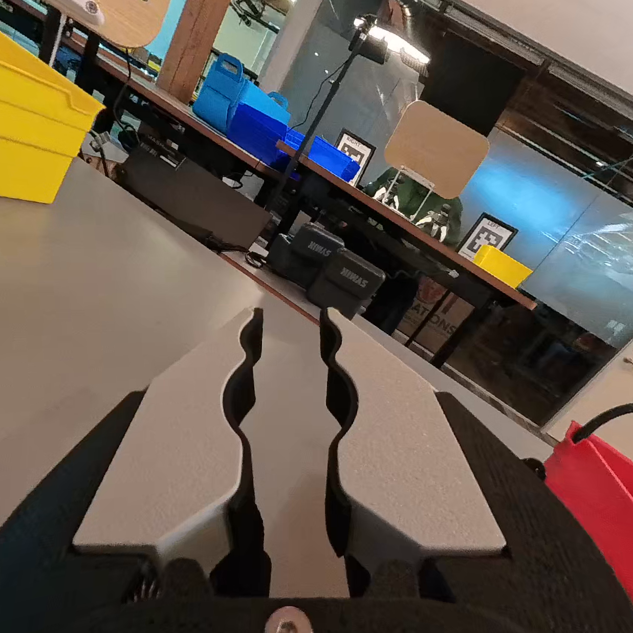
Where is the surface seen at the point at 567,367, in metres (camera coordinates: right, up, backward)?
(2.197, -0.468, -3.761)

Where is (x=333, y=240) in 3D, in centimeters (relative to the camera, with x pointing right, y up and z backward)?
(2.2, 10.5, -59.5)

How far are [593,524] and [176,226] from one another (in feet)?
1.68

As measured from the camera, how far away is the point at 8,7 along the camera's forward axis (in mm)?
2003

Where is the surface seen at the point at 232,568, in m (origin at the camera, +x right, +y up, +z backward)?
(-0.037, -0.109, -0.167)

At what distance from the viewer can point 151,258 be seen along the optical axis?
406mm

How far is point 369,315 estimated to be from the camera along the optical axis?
2386 mm

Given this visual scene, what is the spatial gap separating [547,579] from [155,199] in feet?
2.29

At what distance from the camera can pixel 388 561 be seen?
6.6 centimetres

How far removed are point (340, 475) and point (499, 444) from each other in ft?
0.11

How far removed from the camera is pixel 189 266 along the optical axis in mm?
445

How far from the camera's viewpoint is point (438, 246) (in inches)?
65.34

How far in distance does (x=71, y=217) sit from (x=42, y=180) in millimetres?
38

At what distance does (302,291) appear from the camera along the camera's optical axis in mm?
607

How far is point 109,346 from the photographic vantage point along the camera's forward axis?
0.25 meters

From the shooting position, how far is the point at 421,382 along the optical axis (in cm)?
9.9

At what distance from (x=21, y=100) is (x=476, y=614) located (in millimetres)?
398

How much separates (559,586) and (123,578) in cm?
6.2
